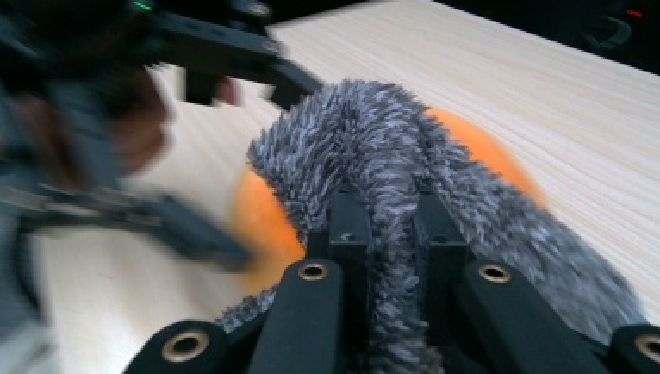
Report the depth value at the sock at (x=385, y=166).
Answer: 9.8 centimetres
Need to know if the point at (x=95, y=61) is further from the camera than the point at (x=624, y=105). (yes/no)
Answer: no
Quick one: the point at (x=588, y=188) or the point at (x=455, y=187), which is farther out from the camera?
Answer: the point at (x=588, y=188)
